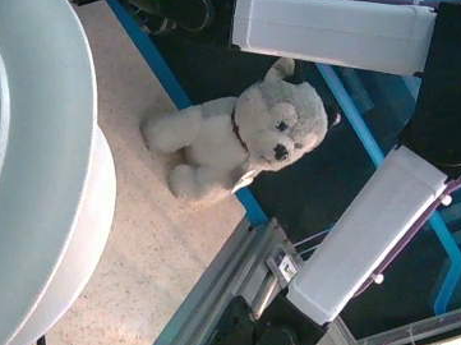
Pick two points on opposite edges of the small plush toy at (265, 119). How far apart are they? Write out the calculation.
Actual span ≈ 19.4 cm
Edges: (186, 159), (317, 93)
Span in the image = sqrt((317 - 186)^2 + (159 - 93)^2) = 147 px
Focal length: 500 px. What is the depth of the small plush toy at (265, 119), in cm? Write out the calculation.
Distance = focal length * actual span / span in the image = 500 * 19.4 / 147 = 66.0 cm
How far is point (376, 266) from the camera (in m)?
0.47
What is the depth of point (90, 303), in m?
0.48
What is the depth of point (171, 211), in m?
0.64
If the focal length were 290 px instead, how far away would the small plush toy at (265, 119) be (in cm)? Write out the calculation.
Distance = focal length * actual span / span in the image = 290 * 19.4 / 147 = 38.3 cm
